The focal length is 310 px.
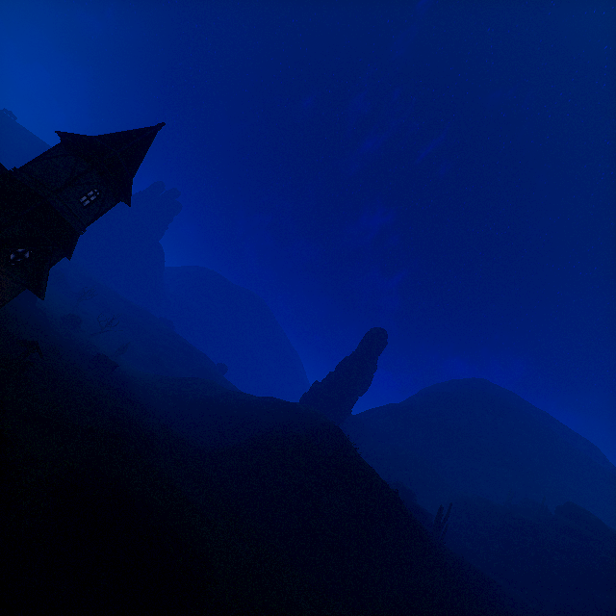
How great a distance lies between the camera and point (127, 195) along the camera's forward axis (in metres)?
22.5

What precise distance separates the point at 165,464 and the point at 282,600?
13772 mm

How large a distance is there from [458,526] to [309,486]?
36504 mm

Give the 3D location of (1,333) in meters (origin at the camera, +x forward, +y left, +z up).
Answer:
(25.69, 25.57, -2.13)

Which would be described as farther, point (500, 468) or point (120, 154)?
point (500, 468)

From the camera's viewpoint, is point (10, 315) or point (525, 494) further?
point (525, 494)

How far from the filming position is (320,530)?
87.9 ft

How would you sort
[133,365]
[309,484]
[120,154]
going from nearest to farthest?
[120,154] → [309,484] → [133,365]

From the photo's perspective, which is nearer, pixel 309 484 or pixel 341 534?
pixel 341 534

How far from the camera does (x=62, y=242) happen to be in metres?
20.0

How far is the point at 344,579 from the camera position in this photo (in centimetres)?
2391

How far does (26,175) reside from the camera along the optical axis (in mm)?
18688

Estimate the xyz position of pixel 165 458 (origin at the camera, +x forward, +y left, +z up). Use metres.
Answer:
(26.89, 12.48, -13.15)

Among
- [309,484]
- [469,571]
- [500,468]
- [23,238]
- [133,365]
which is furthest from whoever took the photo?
[500,468]

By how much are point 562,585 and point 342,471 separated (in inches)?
1283

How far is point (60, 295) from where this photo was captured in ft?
244

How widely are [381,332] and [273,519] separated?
57051mm

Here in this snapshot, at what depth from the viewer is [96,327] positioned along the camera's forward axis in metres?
71.1

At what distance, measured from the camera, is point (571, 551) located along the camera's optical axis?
41719 millimetres

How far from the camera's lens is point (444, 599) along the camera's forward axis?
27.0 meters

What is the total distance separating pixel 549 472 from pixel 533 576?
172 ft

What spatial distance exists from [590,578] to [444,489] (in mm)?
27630

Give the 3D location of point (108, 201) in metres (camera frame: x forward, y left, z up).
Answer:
(21.78, 14.12, 7.52)
